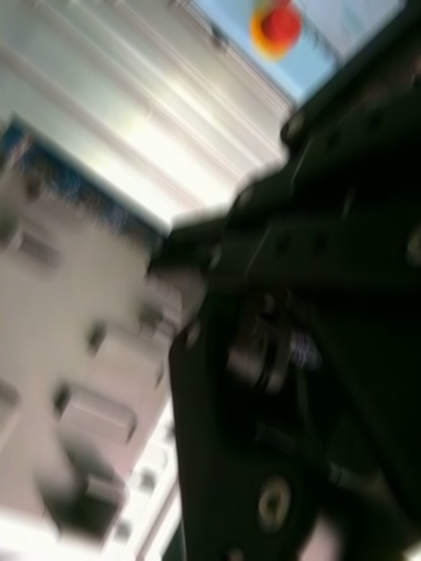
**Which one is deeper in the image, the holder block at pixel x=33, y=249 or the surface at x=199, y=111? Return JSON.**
{"answer": "surface at x=199, y=111"}

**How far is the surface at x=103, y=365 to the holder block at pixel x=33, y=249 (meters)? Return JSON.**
{"answer_m": 0.095}

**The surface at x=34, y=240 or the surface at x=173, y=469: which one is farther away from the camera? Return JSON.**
{"answer": "surface at x=173, y=469"}

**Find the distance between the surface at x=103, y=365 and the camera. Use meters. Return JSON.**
{"answer_m": 0.350}

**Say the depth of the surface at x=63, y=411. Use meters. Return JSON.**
{"answer_m": 0.326}

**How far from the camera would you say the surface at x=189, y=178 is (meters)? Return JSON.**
{"answer_m": 0.385}

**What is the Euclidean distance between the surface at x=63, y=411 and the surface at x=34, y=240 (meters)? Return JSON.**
{"answer_m": 0.112}

